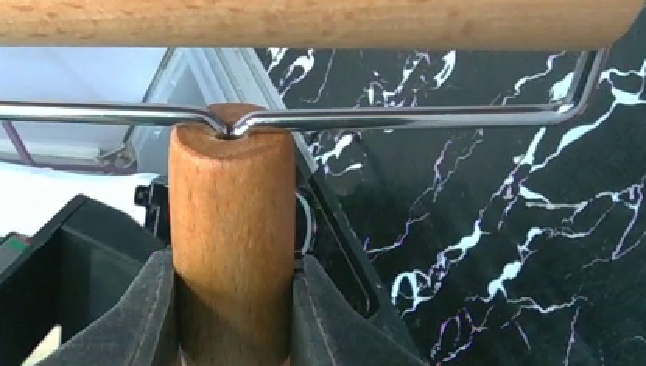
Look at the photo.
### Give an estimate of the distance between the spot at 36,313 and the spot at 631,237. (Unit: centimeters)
29.4 centimeters

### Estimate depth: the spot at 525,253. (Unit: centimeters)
40.9 centimeters

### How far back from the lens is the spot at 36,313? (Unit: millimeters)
210 millimeters

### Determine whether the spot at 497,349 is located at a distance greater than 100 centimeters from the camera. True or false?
False

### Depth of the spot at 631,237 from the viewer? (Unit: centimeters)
36.5 centimeters

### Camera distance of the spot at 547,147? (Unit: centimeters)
40.4 centimeters

